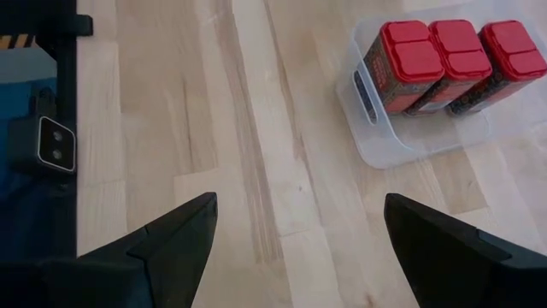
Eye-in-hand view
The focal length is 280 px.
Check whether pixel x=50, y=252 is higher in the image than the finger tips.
No.
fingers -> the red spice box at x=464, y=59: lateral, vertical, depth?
Shift 0.163 meters right, 0.049 meters up and 0.169 meters forward.
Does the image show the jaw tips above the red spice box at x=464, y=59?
No.
